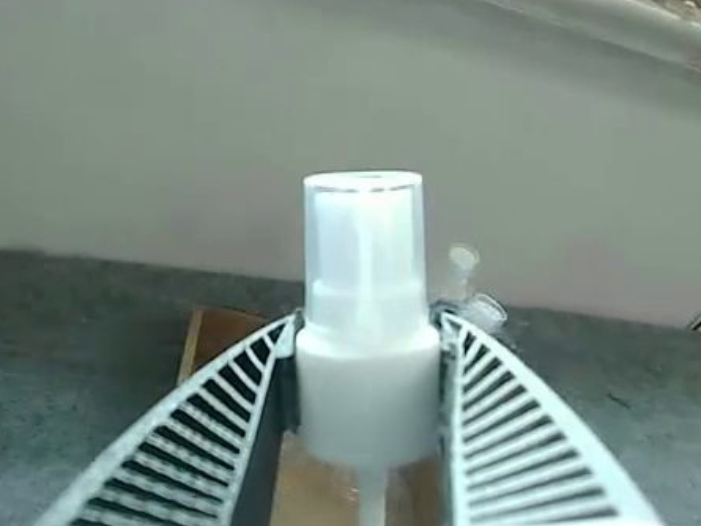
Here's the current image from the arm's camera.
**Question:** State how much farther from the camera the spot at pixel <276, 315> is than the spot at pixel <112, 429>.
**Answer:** Roughly 0.117 m.

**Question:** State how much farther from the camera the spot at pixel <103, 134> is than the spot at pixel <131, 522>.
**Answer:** Roughly 0.330 m.

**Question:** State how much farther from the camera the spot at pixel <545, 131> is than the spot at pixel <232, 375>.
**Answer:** Roughly 0.377 m.

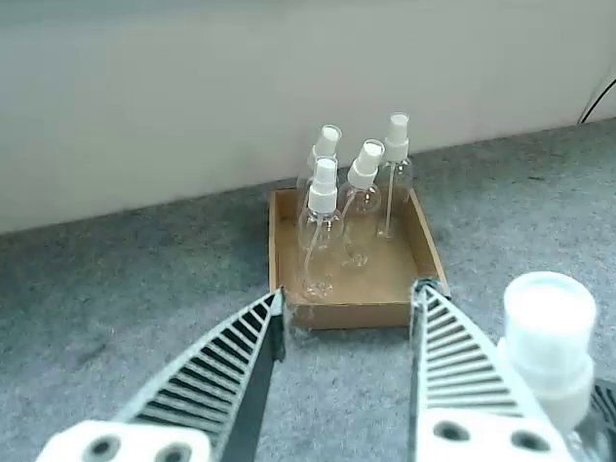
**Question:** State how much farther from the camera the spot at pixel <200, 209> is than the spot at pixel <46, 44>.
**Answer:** Roughly 0.122 m.

